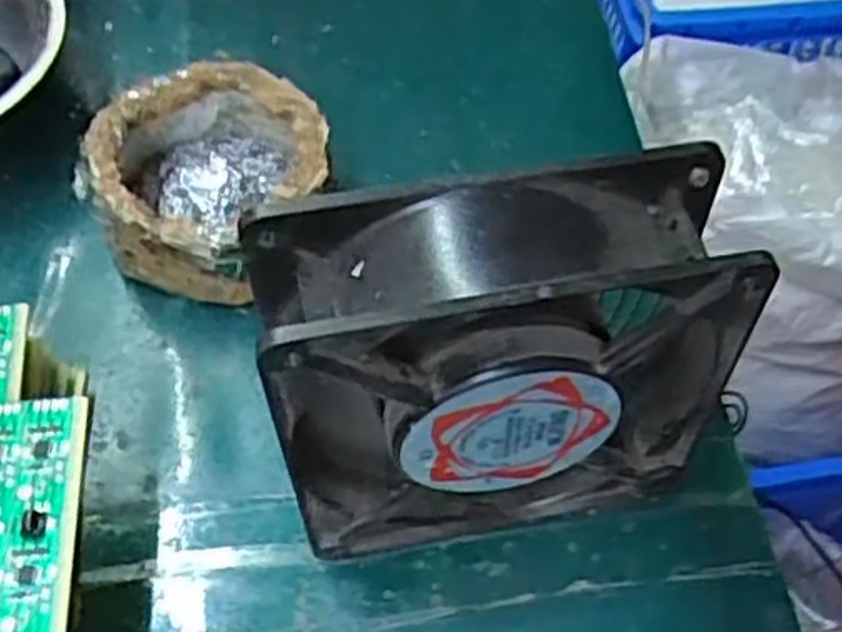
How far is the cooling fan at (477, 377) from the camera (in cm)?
26.2
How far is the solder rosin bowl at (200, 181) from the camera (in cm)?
34.1
